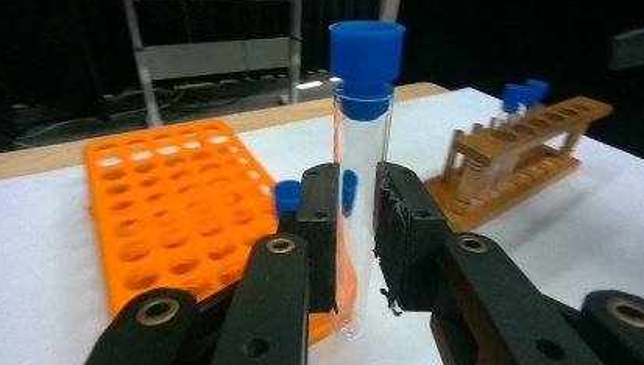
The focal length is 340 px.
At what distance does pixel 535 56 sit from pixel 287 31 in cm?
154.0

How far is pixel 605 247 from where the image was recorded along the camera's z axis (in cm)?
30.9

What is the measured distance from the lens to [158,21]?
5.492ft

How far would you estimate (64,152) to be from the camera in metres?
0.394

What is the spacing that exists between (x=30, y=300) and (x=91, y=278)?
0.113 ft

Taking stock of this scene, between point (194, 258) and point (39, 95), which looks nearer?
point (194, 258)

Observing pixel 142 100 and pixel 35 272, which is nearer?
pixel 35 272

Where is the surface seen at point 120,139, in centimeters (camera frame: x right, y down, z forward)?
(-18.1, -3.9, 30.3)

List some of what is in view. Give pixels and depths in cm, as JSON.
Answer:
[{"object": "orange rack", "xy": [172, 198], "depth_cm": 24.4}, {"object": "blue cap", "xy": [365, 58], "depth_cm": 6.1}]

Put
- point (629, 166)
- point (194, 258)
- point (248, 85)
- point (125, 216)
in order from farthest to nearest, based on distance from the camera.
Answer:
point (248, 85)
point (629, 166)
point (125, 216)
point (194, 258)

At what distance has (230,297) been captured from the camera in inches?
2.81

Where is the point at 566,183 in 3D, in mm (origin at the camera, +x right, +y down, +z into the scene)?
(288, 1, 393)

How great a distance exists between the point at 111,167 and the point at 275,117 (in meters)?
0.284

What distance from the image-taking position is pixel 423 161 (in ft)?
1.338

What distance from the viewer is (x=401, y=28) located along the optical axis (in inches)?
2.45

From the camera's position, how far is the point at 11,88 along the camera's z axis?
1.566 metres

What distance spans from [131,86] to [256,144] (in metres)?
1.905

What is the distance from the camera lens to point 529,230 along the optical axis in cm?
31.9
